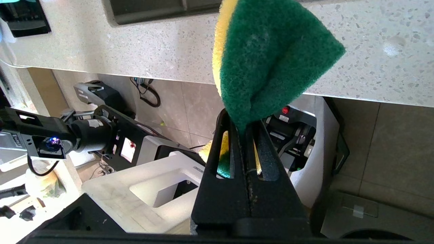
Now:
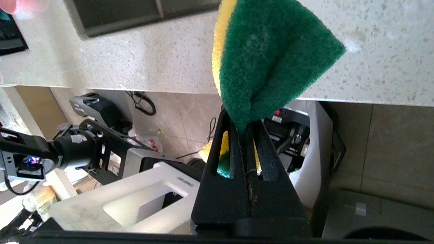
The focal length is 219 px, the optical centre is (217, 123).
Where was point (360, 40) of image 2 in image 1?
[399, 45]
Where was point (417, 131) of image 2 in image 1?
[420, 139]
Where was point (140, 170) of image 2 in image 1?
[155, 157]
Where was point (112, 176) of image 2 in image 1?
[125, 162]
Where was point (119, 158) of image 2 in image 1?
[134, 144]
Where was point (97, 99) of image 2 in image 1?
[102, 87]
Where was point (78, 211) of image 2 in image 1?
[108, 189]
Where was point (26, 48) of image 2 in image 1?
[49, 30]
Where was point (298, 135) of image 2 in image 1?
[302, 136]
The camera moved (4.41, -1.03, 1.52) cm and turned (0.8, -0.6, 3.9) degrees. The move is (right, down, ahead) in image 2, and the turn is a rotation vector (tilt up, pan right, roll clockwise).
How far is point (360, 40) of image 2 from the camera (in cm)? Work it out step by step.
Same point in image 1: (399, 45)
Lens distortion: small
Without the rotation = (399, 45) rotated by (-0.8, 0.6, -3.9) degrees = (396, 35)
Disparity in x = 396 - 360 = 36 px
Pixels from centre = 396 - 217 = 179 px
Depth = (focal length × move right - pixels from centre × move ahead) / disparity = (219 × 4.41 - 179 × 1.52) / 36 = (965.79 - 272.08) / 36 = 693.71 / 36 = 19.3 cm
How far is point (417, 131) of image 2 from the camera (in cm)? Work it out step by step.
Same point in image 1: (420, 139)
Lens distortion: small
Without the rotation = (420, 139) rotated by (-0.8, 0.6, -3.9) degrees = (425, 128)
Disparity in x = 425 - 417 = 8 px, too small to triangulate
Depth ≈ 88.3 cm
